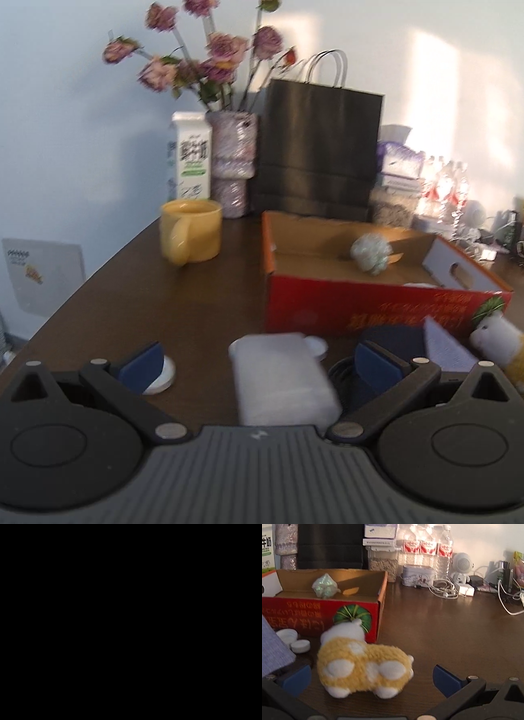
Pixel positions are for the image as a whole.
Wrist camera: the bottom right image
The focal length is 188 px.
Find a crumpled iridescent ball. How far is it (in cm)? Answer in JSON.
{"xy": [325, 586], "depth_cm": 43.3}
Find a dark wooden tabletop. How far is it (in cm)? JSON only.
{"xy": [460, 636], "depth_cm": 32.6}
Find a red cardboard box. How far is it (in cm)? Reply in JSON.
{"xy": [301, 613], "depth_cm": 28.2}
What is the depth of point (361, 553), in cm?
60.5
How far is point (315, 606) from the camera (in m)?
0.27
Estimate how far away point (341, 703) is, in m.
0.19
